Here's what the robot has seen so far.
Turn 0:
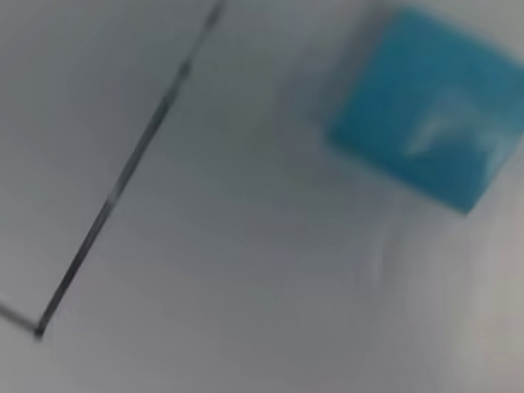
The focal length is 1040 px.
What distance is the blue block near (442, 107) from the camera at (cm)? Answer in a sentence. The depth is 25.7 centimeters.
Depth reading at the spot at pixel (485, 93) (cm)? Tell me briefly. Roughly 25.5 centimeters.
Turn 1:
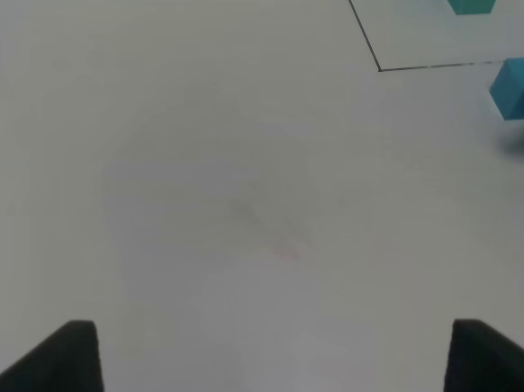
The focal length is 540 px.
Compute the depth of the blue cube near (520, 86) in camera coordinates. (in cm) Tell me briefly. 48.5 centimeters from the camera.
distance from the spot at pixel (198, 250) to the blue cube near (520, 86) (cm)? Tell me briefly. ~31.8 centimeters
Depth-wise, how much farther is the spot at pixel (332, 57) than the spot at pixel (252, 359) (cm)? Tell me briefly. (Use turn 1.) Close to 18.9 centimeters.
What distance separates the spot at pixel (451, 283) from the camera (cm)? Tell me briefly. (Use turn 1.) Approximately 39.9 centimeters.
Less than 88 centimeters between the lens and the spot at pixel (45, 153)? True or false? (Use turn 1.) true
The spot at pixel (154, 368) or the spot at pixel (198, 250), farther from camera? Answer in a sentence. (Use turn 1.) I think the spot at pixel (198, 250).
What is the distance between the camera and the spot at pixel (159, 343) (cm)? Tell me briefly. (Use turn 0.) Estimated at 30.5 centimeters.
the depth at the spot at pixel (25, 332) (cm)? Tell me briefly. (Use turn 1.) Around 34.7 centimeters.
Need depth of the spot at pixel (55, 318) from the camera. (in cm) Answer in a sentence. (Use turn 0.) I'd say 30.5 centimeters.
